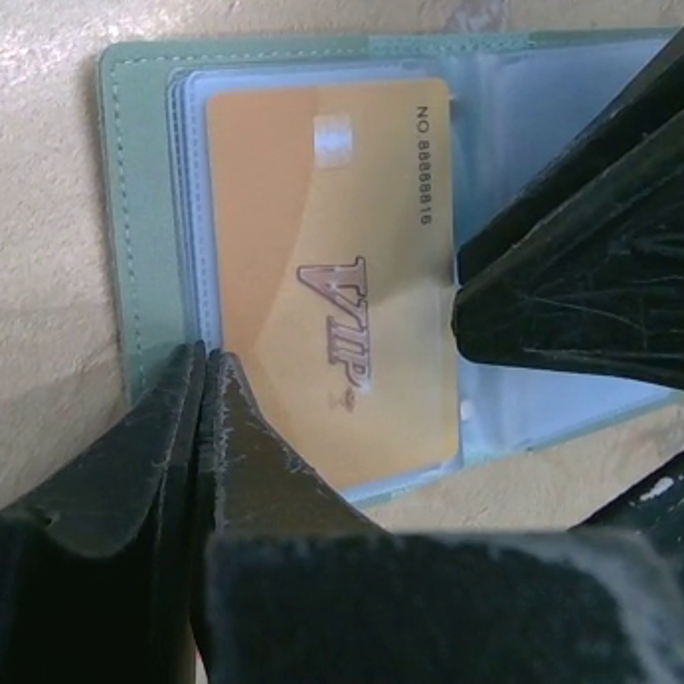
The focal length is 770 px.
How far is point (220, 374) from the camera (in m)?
0.128
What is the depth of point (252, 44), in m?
0.155
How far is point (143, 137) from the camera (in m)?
0.144
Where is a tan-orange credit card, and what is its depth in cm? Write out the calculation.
Pixel: (329, 174)
Opposite edges: (325, 86), (354, 485)
Size in pixels = sqrt((354 - 325)**2 + (485 - 86)**2) = 400 px
Real size ~ 8.4 cm
Depth = focal length * real size / size in pixels = 770 * 8.4 / 400 = 16.2 cm
